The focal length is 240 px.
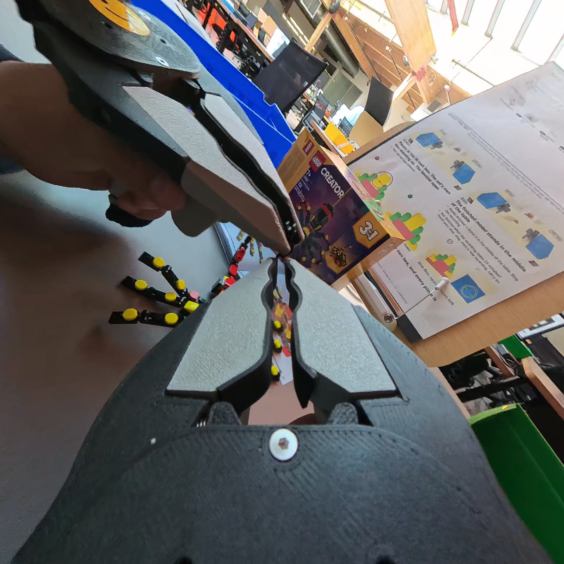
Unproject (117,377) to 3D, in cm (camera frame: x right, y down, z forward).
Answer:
(-10.0, 5.8, 14.4)

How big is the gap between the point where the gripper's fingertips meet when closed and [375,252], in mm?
152

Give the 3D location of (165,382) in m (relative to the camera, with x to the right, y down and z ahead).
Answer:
(-0.032, 0.028, 0.066)

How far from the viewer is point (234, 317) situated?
8.9cm

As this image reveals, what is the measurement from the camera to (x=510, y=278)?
28.9 centimetres

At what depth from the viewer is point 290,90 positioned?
1.29 meters

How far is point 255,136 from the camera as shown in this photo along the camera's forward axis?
0.15 m

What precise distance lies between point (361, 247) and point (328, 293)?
0.598ft

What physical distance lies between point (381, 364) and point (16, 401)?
166 millimetres

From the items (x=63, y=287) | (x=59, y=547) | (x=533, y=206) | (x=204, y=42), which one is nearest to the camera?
(x=59, y=547)

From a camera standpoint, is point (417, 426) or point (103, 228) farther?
point (103, 228)

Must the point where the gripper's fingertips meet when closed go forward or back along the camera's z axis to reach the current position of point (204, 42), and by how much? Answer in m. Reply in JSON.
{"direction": "forward", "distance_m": 0.255}

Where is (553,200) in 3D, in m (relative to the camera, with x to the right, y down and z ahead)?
(0.349, -0.104, 0.304)

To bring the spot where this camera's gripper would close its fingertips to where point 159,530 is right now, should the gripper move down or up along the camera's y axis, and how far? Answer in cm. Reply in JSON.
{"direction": "down", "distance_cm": 5.5}

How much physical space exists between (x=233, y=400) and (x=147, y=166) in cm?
13.3

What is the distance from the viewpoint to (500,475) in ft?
1.12

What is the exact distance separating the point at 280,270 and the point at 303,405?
15.9 centimetres

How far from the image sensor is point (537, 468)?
12.61 inches

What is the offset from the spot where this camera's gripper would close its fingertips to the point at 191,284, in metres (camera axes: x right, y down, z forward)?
(-0.084, 0.016, 0.068)

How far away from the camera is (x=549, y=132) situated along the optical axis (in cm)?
34.5

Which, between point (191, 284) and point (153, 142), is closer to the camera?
point (153, 142)

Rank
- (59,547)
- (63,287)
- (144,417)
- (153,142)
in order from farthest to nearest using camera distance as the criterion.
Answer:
(63,287), (153,142), (144,417), (59,547)

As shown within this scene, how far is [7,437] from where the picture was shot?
10.6 centimetres

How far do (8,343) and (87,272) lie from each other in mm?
60

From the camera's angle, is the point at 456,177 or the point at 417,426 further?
the point at 456,177

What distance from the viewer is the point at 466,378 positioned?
164.4cm
